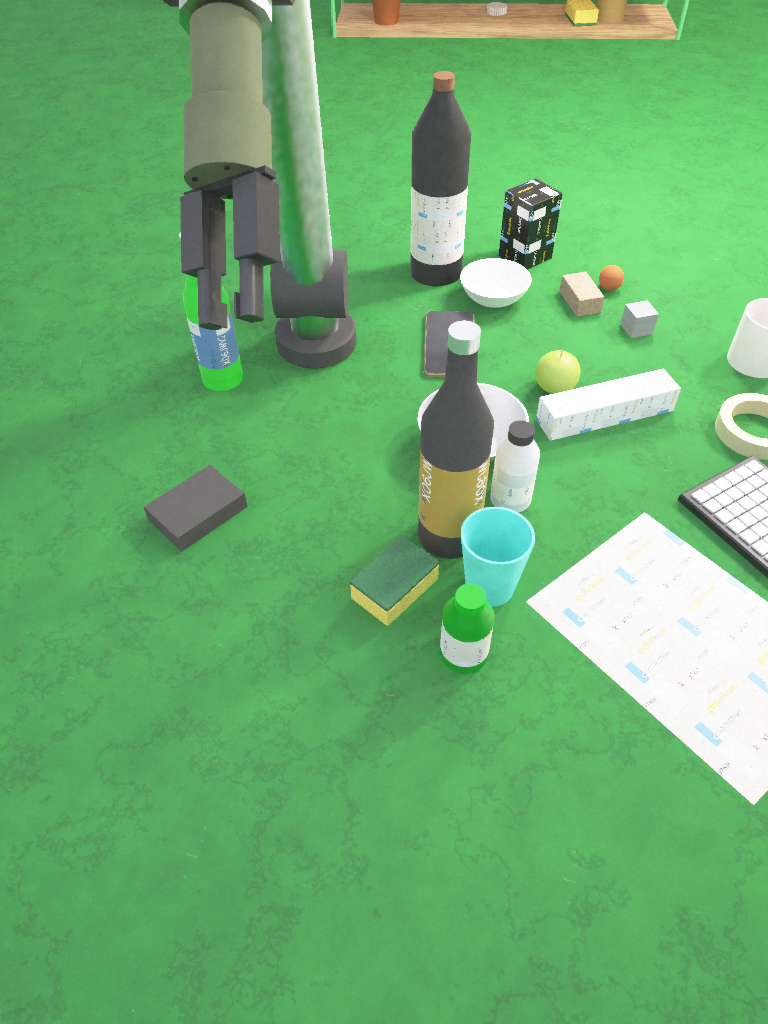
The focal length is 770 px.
Q1. Tell me the distance from the viewpoint to the point at (707,620).
A. 152.0 centimetres
B. 86.1 centimetres
C. 48.8 centimetres
D. 268.3 centimetres
A1. B

Q2. Find the depth of the bottle at (466,630).
A. 37.2 centimetres
B. 76.4 centimetres
A2. B

Q3. Determine the distance from the box at (529,223) to the bottle at (466,630).
A. 28.4 centimetres
B. 46.9 centimetres
C. 77.5 centimetres
A3. C

